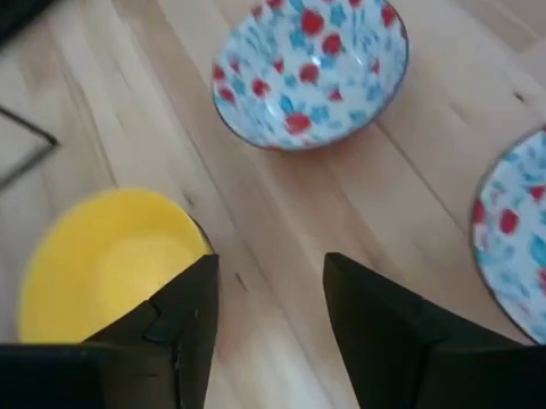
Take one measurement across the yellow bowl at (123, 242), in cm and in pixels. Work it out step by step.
True size ≈ 11.2 cm
Opposite edges: (20, 315), (178, 207)
Size in pixels = √((178 - 20)² + (315 - 207)²) = 191 px
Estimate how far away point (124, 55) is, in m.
0.37
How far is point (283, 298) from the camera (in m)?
0.25
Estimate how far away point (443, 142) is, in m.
0.24
